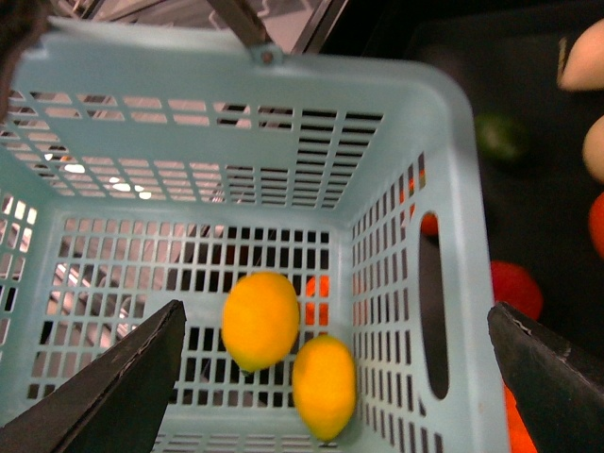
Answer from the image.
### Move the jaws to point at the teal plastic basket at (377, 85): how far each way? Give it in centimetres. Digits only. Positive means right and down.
[3.5, -3.5]

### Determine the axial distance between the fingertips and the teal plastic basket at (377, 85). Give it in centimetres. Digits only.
15.0

